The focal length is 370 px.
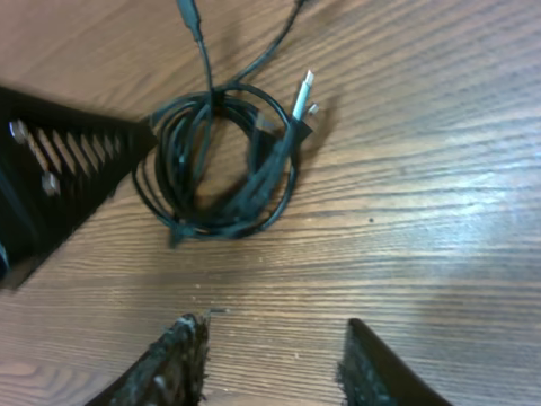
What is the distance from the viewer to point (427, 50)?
0.719ft

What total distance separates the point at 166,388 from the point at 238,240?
217mm

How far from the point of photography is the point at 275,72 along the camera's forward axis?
277 mm

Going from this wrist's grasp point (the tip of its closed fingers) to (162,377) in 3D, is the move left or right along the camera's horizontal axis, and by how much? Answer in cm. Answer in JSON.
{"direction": "left", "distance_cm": 2.1}

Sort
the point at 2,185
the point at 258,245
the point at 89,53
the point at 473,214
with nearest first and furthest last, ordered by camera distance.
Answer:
the point at 2,185, the point at 473,214, the point at 258,245, the point at 89,53

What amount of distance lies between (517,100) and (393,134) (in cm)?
6.7

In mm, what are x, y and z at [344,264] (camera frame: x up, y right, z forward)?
(-39, 48, 235)

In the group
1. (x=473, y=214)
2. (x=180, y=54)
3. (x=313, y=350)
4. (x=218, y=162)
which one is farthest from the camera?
(x=180, y=54)

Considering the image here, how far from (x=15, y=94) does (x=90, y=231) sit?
10.74 inches

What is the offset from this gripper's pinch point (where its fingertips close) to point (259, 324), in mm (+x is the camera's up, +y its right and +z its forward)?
(-53, -10, 169)

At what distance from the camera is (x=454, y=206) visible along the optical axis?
20.4 cm

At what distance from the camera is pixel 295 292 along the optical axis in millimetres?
251

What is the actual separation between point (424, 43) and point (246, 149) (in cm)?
14.1

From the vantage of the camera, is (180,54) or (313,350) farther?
(180,54)

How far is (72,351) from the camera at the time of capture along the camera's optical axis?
1.241ft

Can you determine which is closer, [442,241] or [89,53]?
[442,241]

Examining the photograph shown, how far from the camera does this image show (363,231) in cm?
23.0

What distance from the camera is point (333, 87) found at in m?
0.250

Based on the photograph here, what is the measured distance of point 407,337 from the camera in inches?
8.28

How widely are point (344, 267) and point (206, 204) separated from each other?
4.95 inches

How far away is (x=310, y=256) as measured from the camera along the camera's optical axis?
0.248m

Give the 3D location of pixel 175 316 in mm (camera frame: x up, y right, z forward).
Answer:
(-95, -79, 307)

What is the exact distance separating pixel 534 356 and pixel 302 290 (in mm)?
132

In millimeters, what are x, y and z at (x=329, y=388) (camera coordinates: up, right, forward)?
(-118, 38, 232)

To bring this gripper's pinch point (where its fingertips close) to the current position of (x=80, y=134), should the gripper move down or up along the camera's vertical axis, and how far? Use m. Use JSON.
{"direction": "up", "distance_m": 0.063}

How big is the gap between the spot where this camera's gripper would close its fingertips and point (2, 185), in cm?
10.1

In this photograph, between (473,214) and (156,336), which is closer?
(473,214)
